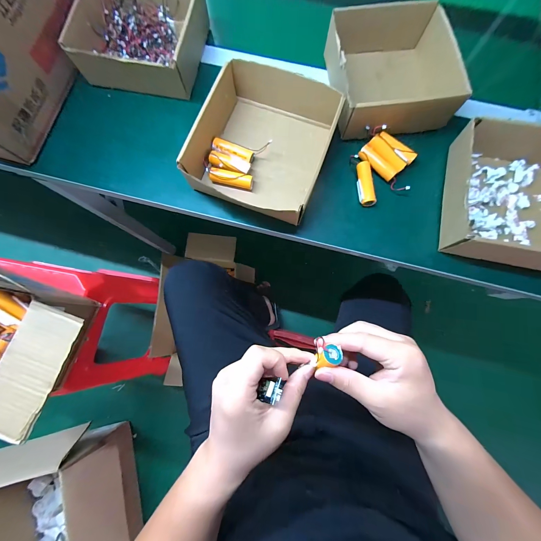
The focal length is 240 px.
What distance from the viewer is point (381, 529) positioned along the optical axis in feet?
0.893

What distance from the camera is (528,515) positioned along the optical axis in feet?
0.804

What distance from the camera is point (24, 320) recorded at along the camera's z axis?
410 mm

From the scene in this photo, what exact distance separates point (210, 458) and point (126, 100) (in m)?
0.598

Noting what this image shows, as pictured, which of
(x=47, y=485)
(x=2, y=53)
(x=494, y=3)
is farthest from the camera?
(x=47, y=485)

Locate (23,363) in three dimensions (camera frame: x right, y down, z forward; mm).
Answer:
(-398, 151, 393)

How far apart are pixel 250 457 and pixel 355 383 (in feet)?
0.404

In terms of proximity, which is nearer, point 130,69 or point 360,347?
point 360,347

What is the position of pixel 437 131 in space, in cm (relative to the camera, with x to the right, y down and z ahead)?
(29.3, -24.4, 42.7)

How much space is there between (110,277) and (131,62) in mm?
521

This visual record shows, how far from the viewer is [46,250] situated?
1.127 m

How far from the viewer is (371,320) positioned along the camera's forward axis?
2.201ft

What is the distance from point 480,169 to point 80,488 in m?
1.313

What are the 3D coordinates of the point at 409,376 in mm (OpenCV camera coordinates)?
(131, 100, 230)

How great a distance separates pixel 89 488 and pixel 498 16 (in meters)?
1.819

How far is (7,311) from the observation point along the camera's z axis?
0.406 metres

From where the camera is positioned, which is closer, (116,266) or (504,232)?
(504,232)

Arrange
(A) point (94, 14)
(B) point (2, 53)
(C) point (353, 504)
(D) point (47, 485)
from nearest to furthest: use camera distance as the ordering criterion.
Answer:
1. (C) point (353, 504)
2. (B) point (2, 53)
3. (A) point (94, 14)
4. (D) point (47, 485)

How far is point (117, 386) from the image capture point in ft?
3.642

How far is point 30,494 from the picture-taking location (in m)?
0.950

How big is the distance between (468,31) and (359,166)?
2.402 feet

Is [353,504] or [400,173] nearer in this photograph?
[353,504]

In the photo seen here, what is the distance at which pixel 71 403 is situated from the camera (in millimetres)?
1016
